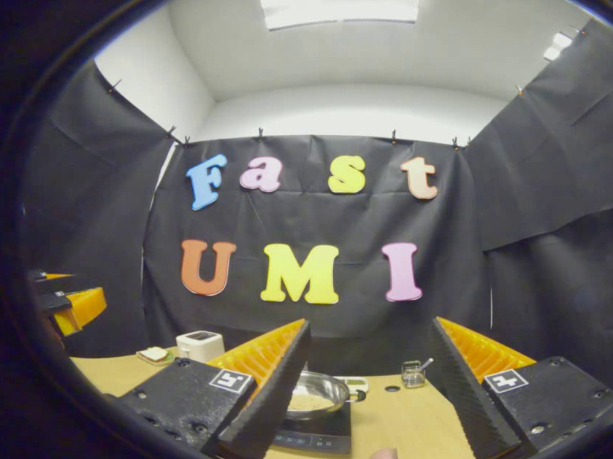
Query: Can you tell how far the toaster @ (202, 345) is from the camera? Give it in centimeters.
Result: 71.0 centimeters.
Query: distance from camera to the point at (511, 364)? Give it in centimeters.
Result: 5.5 centimeters.
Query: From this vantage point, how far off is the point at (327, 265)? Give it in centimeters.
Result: 109.5 centimeters.
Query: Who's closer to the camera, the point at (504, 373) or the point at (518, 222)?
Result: The point at (504, 373).
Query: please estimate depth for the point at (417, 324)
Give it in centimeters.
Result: 90.6 centimeters.
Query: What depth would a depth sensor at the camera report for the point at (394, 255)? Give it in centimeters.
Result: 104.3 centimeters.
